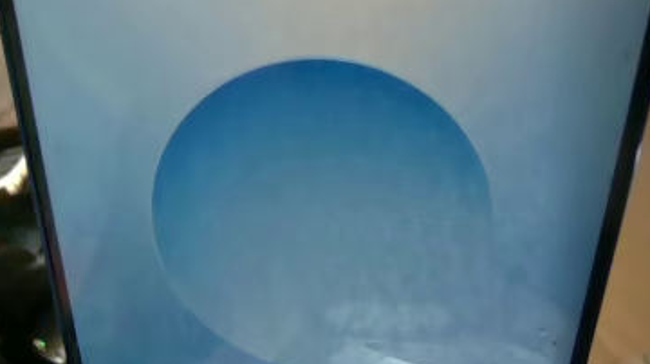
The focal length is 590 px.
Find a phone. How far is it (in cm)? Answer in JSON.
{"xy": [334, 49], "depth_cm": 7.1}
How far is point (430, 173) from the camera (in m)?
0.077
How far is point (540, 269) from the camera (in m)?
0.082
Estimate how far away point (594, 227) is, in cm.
8.0
